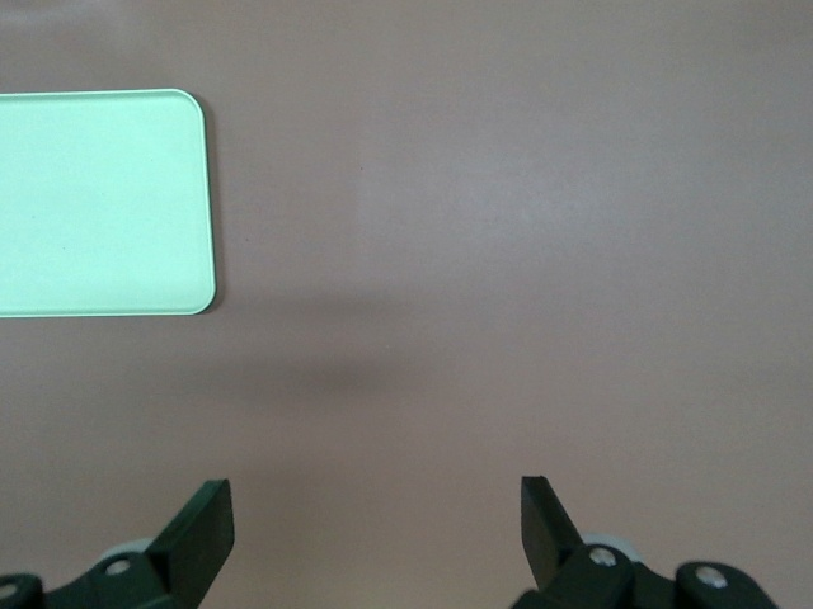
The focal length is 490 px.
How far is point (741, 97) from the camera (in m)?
0.550
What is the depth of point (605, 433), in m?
0.608
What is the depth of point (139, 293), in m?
0.606
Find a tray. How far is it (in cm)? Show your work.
Position in the image: (106, 215)
Edges: (104, 91), (107, 313)
Size in pixels = sqrt((107 - 104)^2 + (313 - 91)^2) = 222 px
Actual size: about 26.6 cm
Distance = focal length * actual size / size in pixels = 490 * 26.6 / 222 = 58.7 cm
